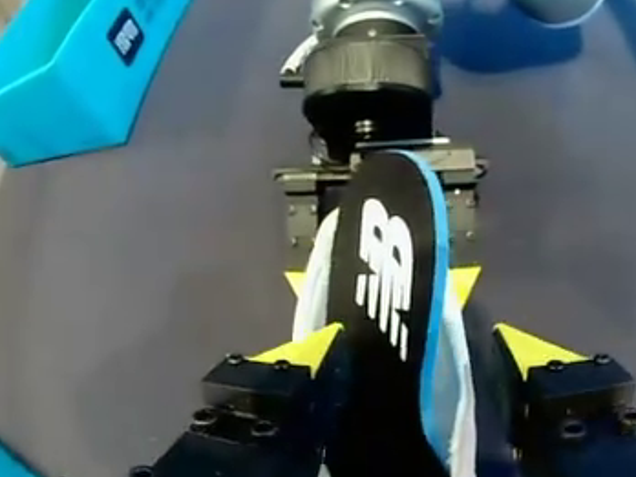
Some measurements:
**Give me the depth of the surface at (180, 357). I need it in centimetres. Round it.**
30 centimetres

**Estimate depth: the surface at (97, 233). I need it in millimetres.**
372 millimetres

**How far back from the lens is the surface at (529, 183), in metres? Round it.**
0.27 metres

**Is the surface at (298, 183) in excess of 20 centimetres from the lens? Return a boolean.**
true

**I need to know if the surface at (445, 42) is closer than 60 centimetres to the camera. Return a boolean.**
true

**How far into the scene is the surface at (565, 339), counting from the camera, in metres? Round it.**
0.23 metres

